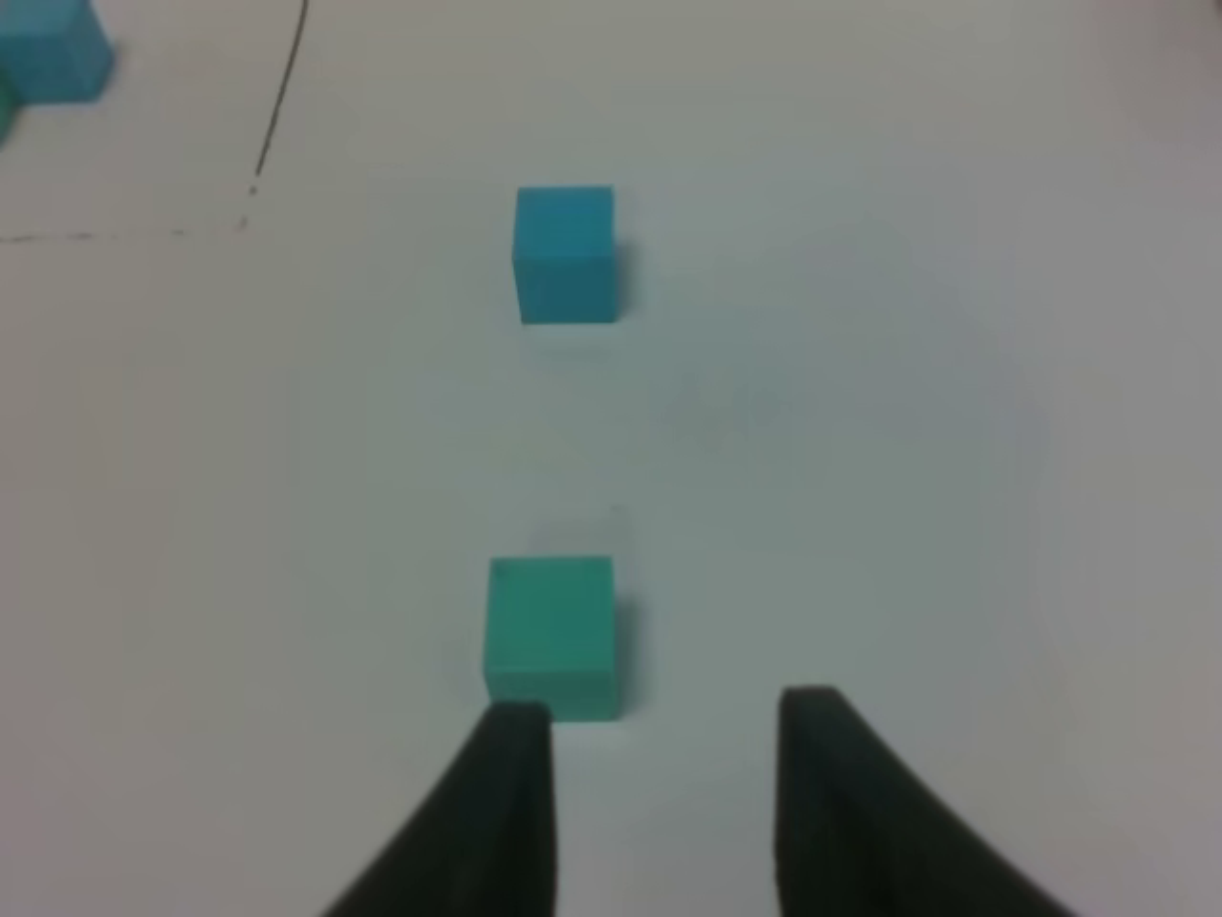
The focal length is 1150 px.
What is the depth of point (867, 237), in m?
0.515
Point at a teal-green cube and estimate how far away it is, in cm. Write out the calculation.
Location: (550, 637)
Endpoints: (552, 556), (552, 719)
Size in the image = 719 − 556 = 163 px
Physical size ≈ 5.2 cm
Depth = focal length × physical size ÷ size in the image = 1150 × 5.2 ÷ 163 = 36.7 cm
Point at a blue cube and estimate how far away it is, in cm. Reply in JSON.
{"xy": [568, 255], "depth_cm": 45.2}
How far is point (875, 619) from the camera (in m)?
0.396
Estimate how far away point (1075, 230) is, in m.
0.515
